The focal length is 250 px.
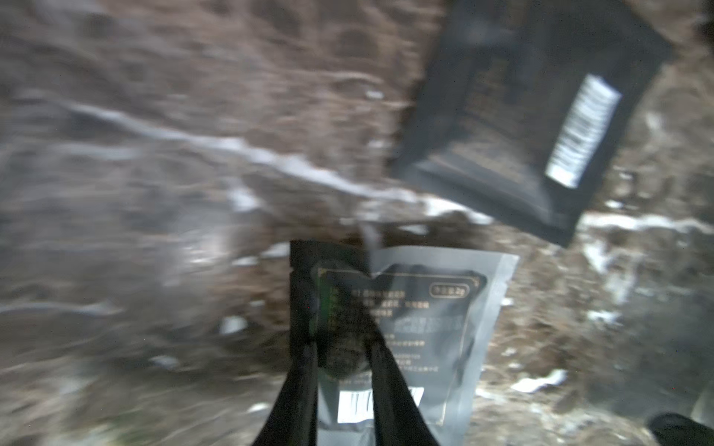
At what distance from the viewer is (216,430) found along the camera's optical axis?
0.302ft

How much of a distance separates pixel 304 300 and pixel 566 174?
0.350 ft

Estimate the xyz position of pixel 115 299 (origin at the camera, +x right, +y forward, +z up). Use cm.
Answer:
(-7.1, 7.6, -2.4)

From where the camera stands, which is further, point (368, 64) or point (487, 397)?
point (487, 397)

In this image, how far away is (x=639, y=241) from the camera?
115 millimetres

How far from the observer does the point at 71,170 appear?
0.218 ft

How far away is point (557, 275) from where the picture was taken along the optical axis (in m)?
0.111

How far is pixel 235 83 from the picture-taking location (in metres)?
0.069

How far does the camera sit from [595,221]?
10.6cm

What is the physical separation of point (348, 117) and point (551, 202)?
8.4 cm

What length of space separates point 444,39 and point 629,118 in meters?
0.082

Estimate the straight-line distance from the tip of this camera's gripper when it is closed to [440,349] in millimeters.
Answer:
36

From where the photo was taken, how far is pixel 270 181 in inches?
3.03

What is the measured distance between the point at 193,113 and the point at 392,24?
0.200 feet

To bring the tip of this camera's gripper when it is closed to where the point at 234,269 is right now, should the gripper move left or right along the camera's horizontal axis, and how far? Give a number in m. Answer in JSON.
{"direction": "left", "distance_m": 0.037}

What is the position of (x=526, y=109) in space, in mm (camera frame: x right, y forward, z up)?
(59, 83, 34)

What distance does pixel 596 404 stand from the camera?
5.56 inches

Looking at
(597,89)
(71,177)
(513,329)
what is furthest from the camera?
(513,329)

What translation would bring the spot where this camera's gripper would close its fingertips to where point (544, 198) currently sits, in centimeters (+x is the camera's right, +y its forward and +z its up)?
(7.4, 0.0, 5.7)

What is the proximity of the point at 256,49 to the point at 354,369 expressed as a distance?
4.07 inches

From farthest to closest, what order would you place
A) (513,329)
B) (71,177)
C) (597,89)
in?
(513,329) → (597,89) → (71,177)

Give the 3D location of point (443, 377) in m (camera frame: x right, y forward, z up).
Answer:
(0.038, 0.103, -0.062)

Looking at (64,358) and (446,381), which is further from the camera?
(446,381)

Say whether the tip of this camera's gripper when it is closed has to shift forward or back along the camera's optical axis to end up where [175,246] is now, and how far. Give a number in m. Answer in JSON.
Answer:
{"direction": "back", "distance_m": 0.020}

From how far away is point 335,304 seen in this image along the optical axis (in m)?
0.088

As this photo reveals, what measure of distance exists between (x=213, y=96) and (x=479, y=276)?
0.106 m

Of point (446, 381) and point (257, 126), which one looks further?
point (446, 381)
